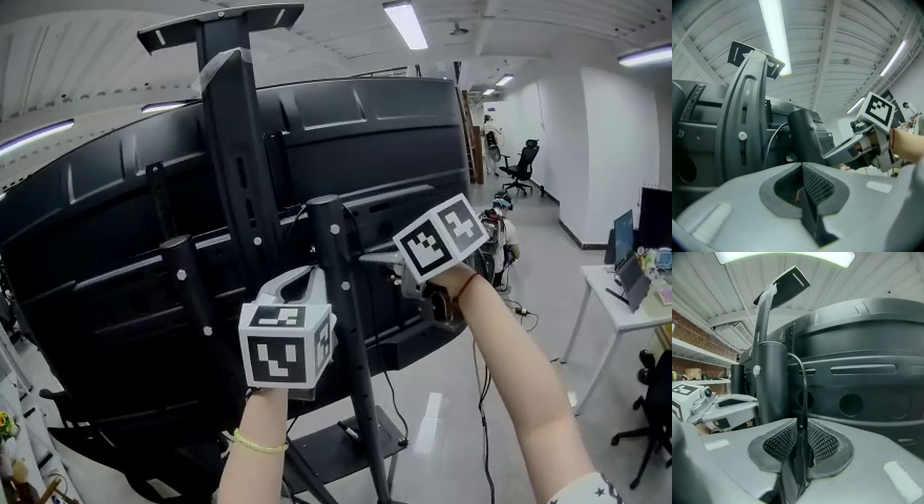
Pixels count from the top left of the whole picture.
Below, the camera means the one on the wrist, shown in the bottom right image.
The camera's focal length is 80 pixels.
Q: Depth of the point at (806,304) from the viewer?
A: 1250 millimetres
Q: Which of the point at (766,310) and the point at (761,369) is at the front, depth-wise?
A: the point at (761,369)
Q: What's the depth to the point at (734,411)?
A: 93 millimetres
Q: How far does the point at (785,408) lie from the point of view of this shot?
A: 127 millimetres
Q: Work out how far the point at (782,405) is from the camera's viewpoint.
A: 126 millimetres
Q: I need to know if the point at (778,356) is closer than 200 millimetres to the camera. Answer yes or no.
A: yes
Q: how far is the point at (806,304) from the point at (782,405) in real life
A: 1888 millimetres
